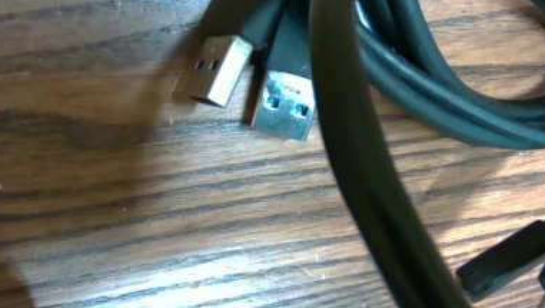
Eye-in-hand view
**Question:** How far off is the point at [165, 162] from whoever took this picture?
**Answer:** The depth is 9.7 centimeters.

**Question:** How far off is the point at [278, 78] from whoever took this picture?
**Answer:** The depth is 9.3 centimeters.

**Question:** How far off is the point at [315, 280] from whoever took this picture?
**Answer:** The depth is 11.5 centimeters.

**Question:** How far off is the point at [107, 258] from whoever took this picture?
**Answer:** The depth is 9.6 centimeters.

